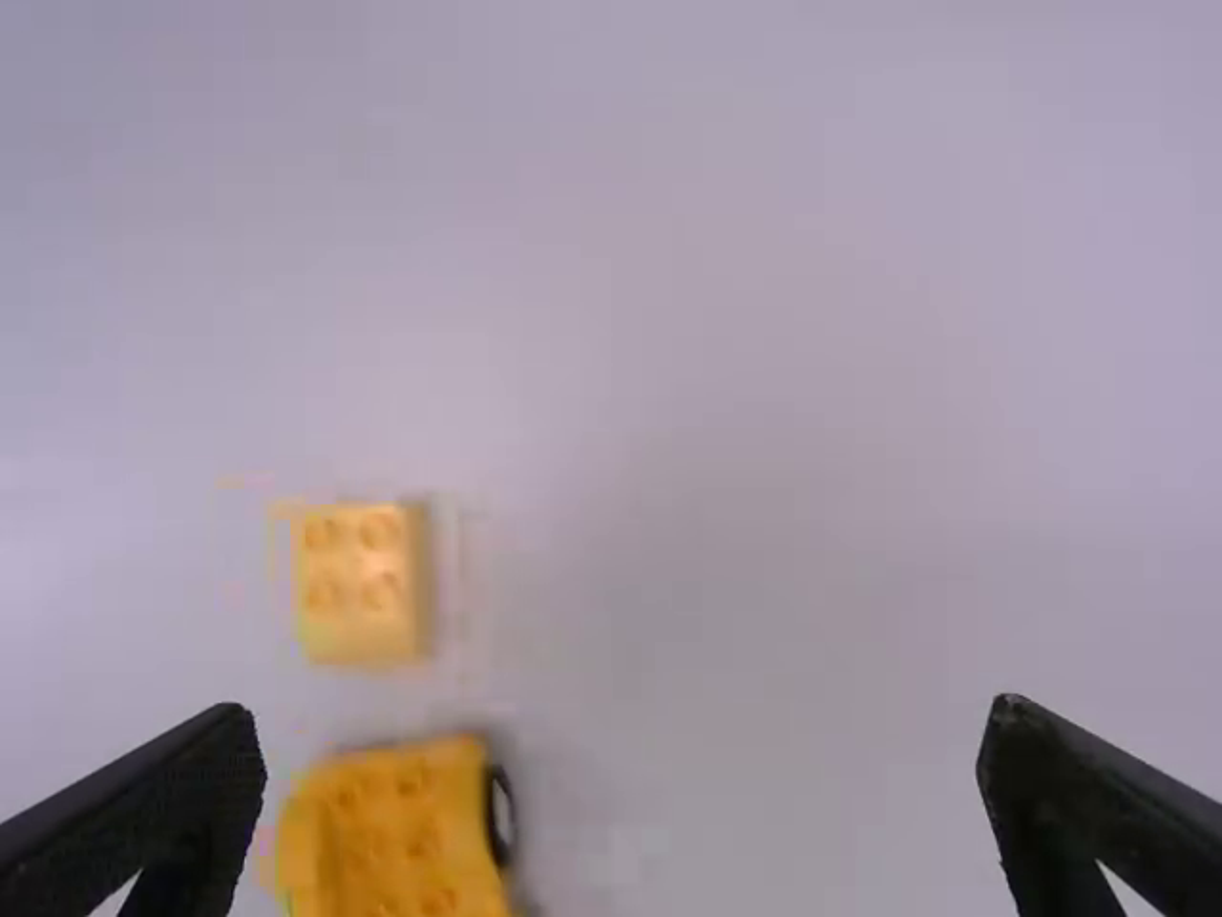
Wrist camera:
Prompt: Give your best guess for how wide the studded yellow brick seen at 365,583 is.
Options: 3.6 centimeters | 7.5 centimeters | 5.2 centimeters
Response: 3.6 centimeters

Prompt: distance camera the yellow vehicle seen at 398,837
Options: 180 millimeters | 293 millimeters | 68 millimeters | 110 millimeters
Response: 180 millimeters

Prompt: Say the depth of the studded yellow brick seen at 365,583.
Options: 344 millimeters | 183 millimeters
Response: 183 millimeters

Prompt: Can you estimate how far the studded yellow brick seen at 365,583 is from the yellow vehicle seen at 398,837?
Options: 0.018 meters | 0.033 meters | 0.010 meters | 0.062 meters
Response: 0.062 meters

